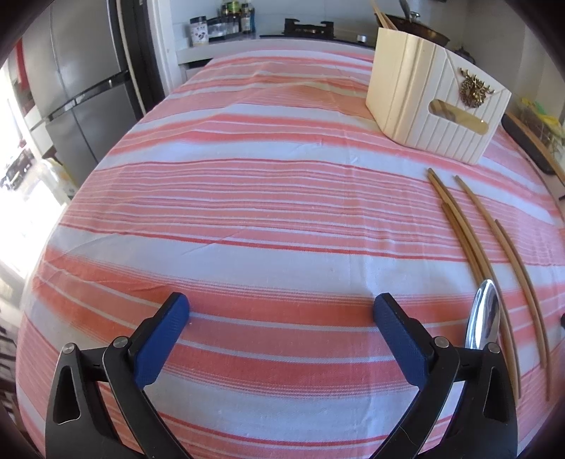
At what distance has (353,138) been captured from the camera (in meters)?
0.196

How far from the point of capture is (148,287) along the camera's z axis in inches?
4.41

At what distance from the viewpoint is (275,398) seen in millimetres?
82

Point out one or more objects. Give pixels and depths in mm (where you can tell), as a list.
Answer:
- metal spoon [484, 316]
- fridge [85, 81]
- cream ribbed holder box [434, 102]: 148 mm

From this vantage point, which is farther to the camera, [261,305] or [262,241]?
[262,241]

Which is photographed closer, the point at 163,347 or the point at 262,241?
the point at 163,347

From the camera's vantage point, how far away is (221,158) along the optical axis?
17.6cm

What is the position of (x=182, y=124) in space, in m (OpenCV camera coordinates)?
(-0.119, -0.132, 0.220)

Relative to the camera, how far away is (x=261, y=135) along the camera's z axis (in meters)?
0.195

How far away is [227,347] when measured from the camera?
0.097 m

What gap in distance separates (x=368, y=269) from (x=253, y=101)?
0.242 meters

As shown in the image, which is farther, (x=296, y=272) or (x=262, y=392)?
(x=296, y=272)

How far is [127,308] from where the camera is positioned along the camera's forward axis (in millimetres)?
103

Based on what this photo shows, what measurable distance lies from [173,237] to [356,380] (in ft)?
0.452

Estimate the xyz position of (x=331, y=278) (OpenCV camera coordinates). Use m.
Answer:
(0.028, 0.025, 0.118)

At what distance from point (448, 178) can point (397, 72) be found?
0.402 ft

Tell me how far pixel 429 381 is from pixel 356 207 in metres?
0.121

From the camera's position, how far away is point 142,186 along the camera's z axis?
161 mm
